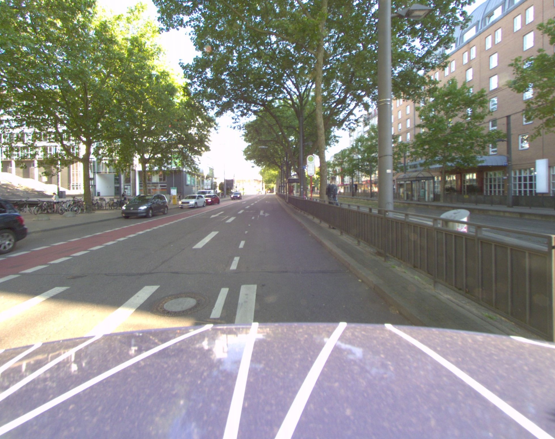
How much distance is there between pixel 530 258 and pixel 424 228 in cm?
142

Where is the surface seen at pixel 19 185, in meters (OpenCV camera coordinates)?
(-51.30, -6.51, 46.48)

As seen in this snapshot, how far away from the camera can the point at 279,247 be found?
7.88 meters

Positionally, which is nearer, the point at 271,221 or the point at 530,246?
the point at 530,246

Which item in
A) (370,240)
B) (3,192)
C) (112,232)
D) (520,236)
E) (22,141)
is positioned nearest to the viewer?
(370,240)

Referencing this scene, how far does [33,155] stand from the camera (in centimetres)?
1720

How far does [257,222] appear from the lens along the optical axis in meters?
13.7

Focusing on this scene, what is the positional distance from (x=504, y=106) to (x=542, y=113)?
25550 millimetres

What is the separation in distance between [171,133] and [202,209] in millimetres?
7853

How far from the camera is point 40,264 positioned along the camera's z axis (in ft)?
20.6

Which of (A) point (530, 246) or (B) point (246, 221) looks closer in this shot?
(A) point (530, 246)

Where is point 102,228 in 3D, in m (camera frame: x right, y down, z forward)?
(-9.06, 0.45, 12.69)

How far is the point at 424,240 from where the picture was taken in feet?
12.7

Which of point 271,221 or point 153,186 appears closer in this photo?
point 271,221

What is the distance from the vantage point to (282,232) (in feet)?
34.1

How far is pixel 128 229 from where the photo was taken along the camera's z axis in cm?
1188

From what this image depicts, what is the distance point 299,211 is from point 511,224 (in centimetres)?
1063

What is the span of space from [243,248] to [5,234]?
682 centimetres

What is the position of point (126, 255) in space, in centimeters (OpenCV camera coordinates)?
(-423, 100, 700)

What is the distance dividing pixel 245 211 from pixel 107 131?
1199cm

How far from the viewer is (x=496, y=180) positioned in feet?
116

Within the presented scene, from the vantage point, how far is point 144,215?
16.2 meters

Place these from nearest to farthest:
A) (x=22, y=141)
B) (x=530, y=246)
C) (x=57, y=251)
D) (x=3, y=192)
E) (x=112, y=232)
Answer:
(x=57, y=251)
(x=530, y=246)
(x=112, y=232)
(x=22, y=141)
(x=3, y=192)
